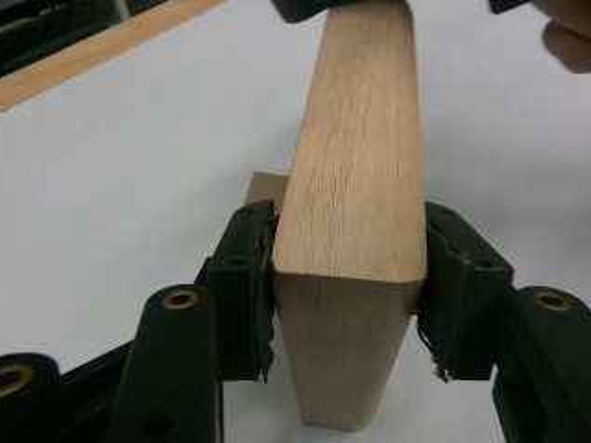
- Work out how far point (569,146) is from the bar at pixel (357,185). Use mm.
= 246
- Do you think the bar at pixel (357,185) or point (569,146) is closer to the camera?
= bar at pixel (357,185)
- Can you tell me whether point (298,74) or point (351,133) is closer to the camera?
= point (351,133)
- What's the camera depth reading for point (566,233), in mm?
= 217
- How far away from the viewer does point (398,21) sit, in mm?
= 142
